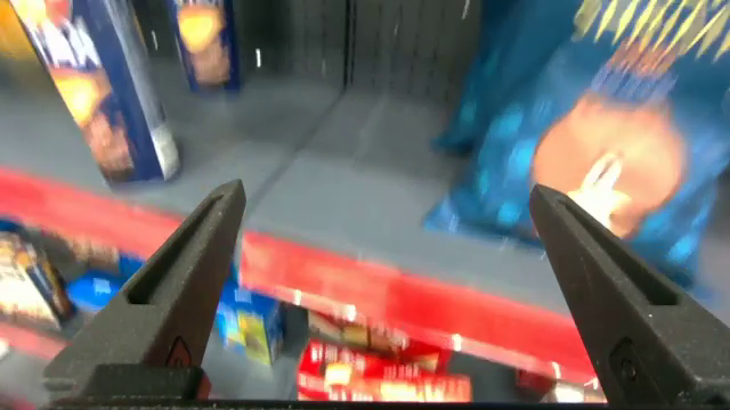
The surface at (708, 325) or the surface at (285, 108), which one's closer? The surface at (708, 325).
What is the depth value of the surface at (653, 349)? 2.8in.
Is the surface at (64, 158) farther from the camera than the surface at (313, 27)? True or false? False.
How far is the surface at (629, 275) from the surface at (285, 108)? 15.7in.
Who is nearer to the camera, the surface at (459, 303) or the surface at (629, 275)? The surface at (629, 275).
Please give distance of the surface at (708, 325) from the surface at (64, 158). 17.8in.
